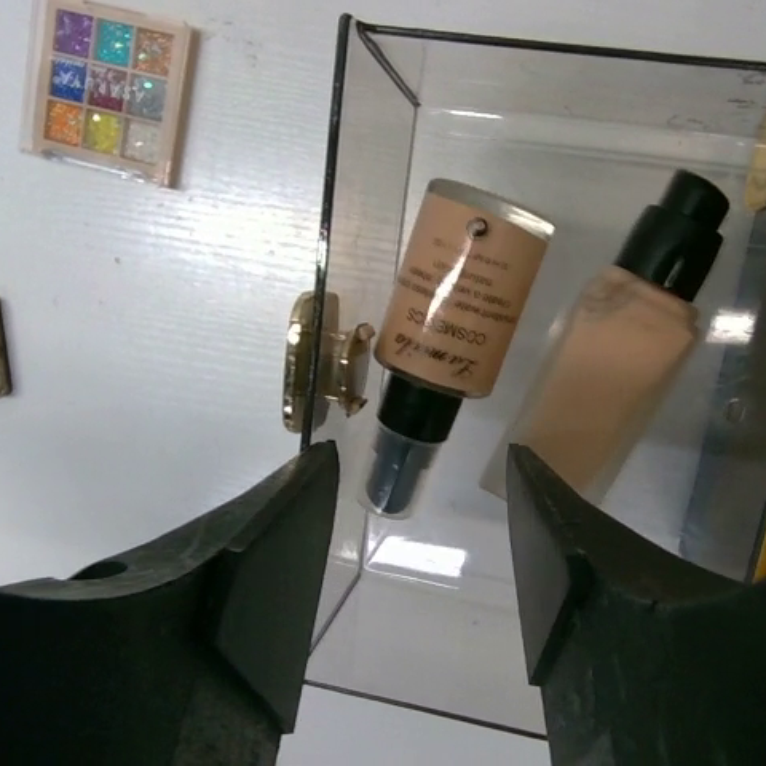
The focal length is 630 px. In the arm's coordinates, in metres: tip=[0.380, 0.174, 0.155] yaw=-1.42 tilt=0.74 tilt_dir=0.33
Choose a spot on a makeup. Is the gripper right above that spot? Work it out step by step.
Makeup: pixel (477, 246)
Spot straight below the gripper: (437, 433)
Error right in the image ≈ 0.011 m
Error up in the image ≈ 0.051 m
Image right, in the arm's axes = (cos(yaw), sin(yaw)) = (cos(-1.42), sin(-1.42)) = (0.150, -0.989)
Image up, in the arm's axes = (-sin(yaw), cos(yaw)) = (0.989, 0.150)
Move = error right × image right + error up × image up = 0.011 × (0.150, -0.989) + 0.051 × (0.989, 0.150) = (0.052, -0.003) m
Target = tip + move = (0.380, 0.174) + (0.052, -0.003) = (0.432, 0.171) m
Distance to move = √(0.052² + (-0.003)²) = 0.052 m
Lined up (within 0.02 m)? 0.052 ≥ 0.02, so no
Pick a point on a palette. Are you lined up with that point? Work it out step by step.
Palette: pixel (107, 64)
Spot straight below the gripper: (437, 433)
Error right in the image ≈ -0.167 m
Error up in the image ≈ 0.139 m
Image right, in the arm's axes = (cos(yaw), sin(yaw)) = (cos(-1.42), sin(-1.42)) = (0.150, -0.989)
Image up, in the arm's axes = (-sin(yaw), cos(yaw)) = (0.989, 0.150)
Move = error right × image right + error up × image up = -0.167 × (0.150, -0.989) + 0.139 × (0.989, 0.150) = (0.112, 0.186) m
Target = tip + move = (0.380, 0.174) + (0.112, 0.186) = (0.492, 0.360) m
Distance to move = √(0.112² + 0.186²) = 0.217 m
Lined up (within 0.02 m)? 0.217 ≥ 0.02, so no
